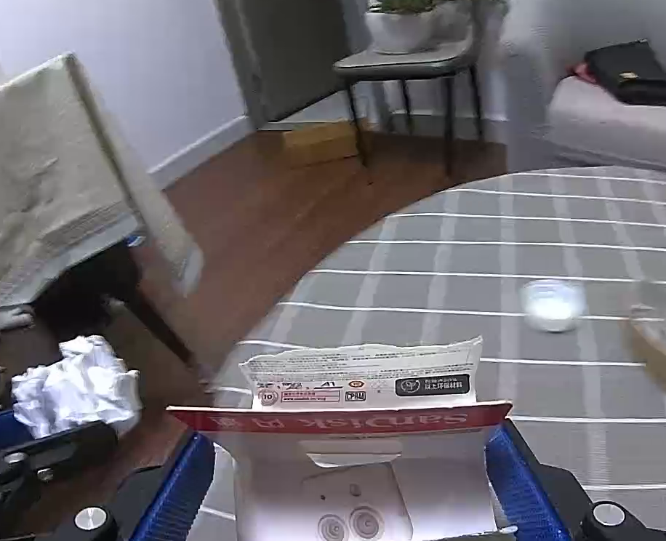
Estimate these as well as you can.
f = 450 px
The distance between the lens and the point at (144,121) is 1.88 m.
Between the point at (587,64) and the point at (281,512), the lens is nearest to the point at (281,512).
From the look of it, the point at (411,54) is 1.27 m from the camera.
Relative to the camera, the point at (428,288) sits at a depth of 0.25 m.
Along the camera's viewing axis, the point at (499,20) is 1.34 m out.
The segment joining the point at (428,288) and the point at (478,65) has a length of 1.56 m.
The z-distance from the camera to the point at (478,65) is 1.50 m.
